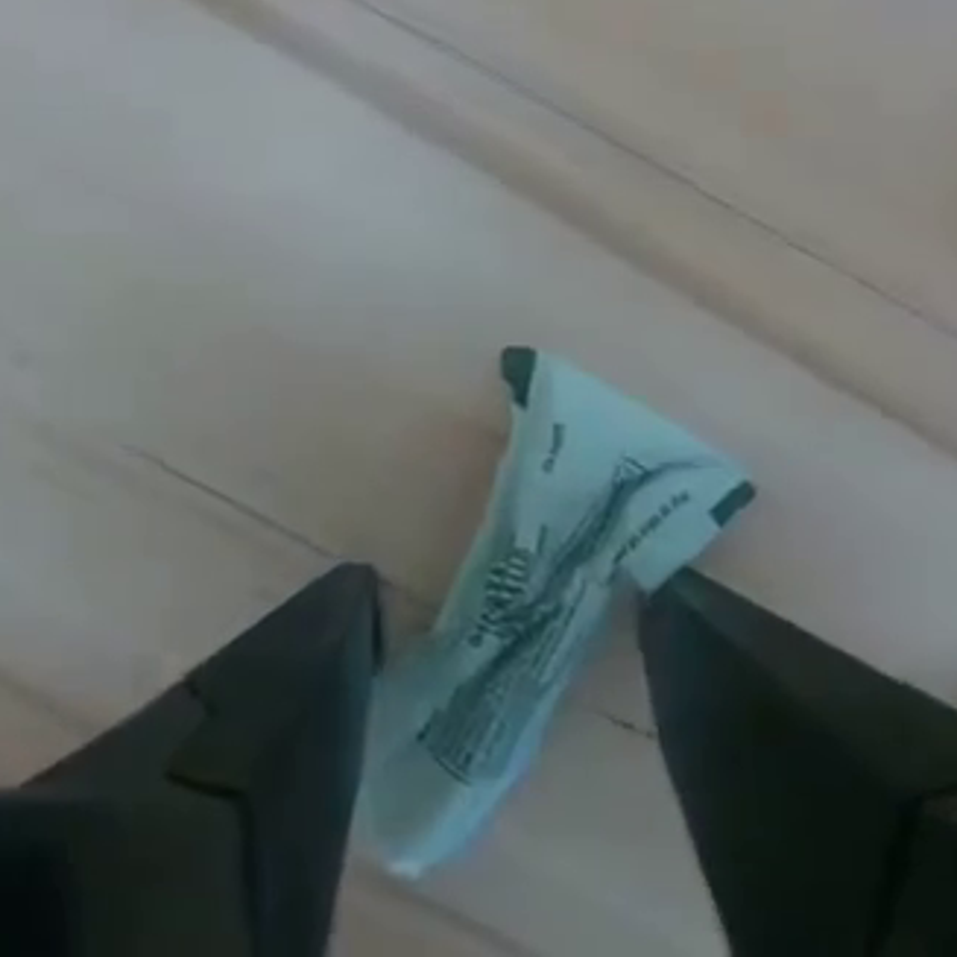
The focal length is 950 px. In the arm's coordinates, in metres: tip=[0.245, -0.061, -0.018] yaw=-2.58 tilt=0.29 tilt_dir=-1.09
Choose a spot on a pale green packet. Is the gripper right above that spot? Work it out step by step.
Pale green packet: pixel (618, 493)
Spot straight below the gripper: (505, 598)
Gap right in the image ≈ 0.011 m
Gap up in the image ≈ 0.013 m
Image right, in the arm's axes = (cos(yaw), sin(yaw)) = (cos(-2.58), sin(-2.58)) = (-0.846, -0.533)
Image up, in the arm's axes = (-sin(yaw), cos(yaw)) = (0.533, -0.846)
Move = gap right · image right + gap up · image up = 0.011 · (-0.846, -0.533) + 0.013 · (0.533, -0.846) = (-0.002, -0.017) m
Target = tip + move = (0.245, -0.061) + (-0.002, -0.017) = (0.243, -0.078) m
Length of the move = √((-0.002)² + (-0.017)²) = 0.017 m
Lined up (within 0.02 m)? 0.017 < 0.02, so yes
